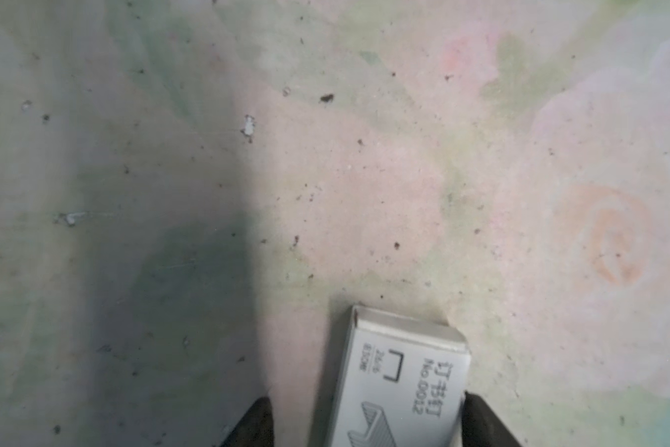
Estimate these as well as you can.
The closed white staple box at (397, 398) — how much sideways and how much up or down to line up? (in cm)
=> 0.8 right, 1.4 up
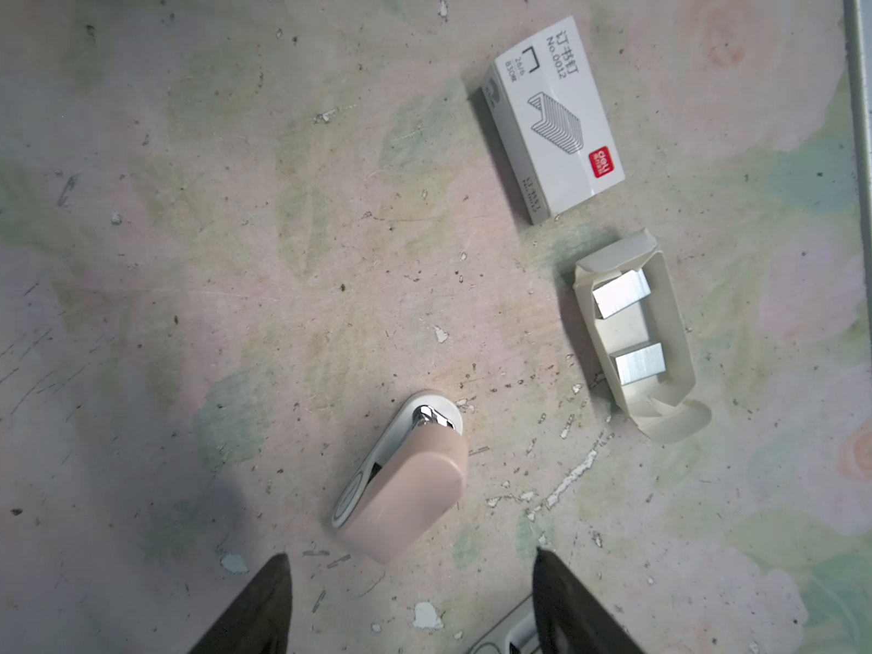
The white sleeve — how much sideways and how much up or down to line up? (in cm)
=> 5.3 right, 10.0 up
